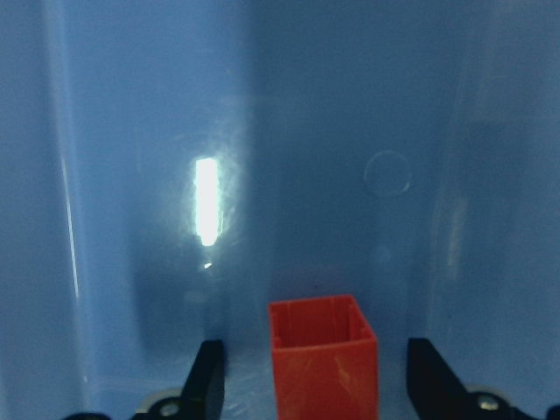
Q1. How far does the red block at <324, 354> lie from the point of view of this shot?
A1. Somewhere near 11.8 cm.

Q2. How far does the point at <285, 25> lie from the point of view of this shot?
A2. Somewhere near 12.5 cm.

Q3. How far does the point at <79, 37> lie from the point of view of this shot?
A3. Somewhere near 12.2 cm.

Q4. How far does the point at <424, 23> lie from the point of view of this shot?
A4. Somewhere near 12.7 cm.

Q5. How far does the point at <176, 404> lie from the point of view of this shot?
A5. Somewhere near 10.8 cm.

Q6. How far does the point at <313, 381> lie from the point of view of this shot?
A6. Somewhere near 11.9 cm.

